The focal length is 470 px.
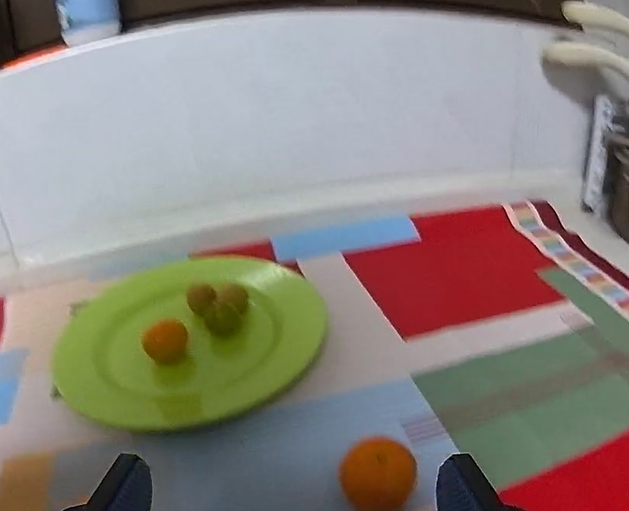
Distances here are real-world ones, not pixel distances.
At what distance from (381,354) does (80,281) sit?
0.316m

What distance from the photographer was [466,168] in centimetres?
54.8

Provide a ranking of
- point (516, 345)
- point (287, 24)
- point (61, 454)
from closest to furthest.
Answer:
point (61, 454), point (516, 345), point (287, 24)

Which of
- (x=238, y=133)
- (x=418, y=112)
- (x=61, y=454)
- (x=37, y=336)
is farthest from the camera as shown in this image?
(x=418, y=112)

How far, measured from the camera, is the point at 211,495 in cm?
23.8

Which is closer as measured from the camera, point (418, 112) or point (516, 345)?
point (516, 345)

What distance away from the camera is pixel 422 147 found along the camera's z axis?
52.1 cm

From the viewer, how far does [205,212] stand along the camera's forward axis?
48.3 centimetres

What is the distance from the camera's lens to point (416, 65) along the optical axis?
1.561 ft

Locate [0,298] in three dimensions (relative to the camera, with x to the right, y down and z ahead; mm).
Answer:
(-338, 35, 428)

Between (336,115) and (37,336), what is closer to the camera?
(37,336)

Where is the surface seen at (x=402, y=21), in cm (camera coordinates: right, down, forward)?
(9.2, -24.9, 44.9)

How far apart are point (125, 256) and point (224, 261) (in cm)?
10.9

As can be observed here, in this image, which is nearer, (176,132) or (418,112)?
(176,132)

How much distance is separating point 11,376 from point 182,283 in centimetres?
18.2

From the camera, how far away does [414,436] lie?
10.72 inches

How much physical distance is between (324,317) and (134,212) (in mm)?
238

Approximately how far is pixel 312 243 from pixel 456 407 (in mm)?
250

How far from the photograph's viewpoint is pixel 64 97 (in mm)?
390

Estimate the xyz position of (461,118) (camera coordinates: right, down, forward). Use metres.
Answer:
(0.169, -0.163, 0.516)

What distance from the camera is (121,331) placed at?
37.9 cm

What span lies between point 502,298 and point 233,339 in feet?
0.787

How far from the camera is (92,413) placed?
0.903 feet
